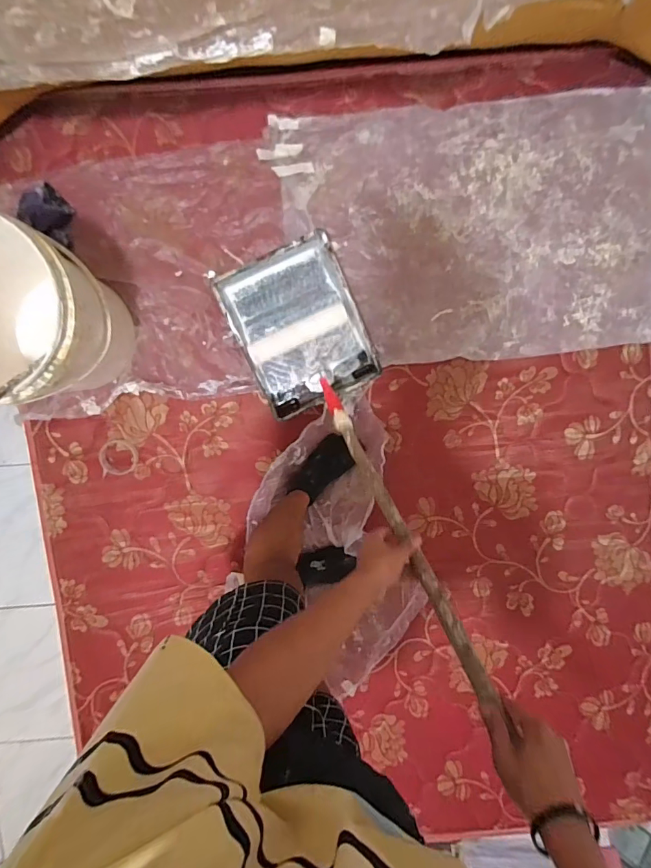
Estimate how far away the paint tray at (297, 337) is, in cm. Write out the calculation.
Edge pixels: (280, 247), (347, 393)
Real size ~ 37.7 cm
Size in the image = sqrt((347 - 280)**2 + (393 - 247)**2) = 161 px
Focal length ~ 420 px
Distance from the camera = focal length * real size / size in the image = 420 * 37.7 / 161 = 98.3 cm
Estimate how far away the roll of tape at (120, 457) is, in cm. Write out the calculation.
Edge pixels: (98, 457), (138, 457)
Real size ~ 9.8 cm
Size in the image = 138 - 98 = 40 px
Distance from the camera = focal length * real size / size in the image = 420 * 9.8 / 40 = 102.9 cm
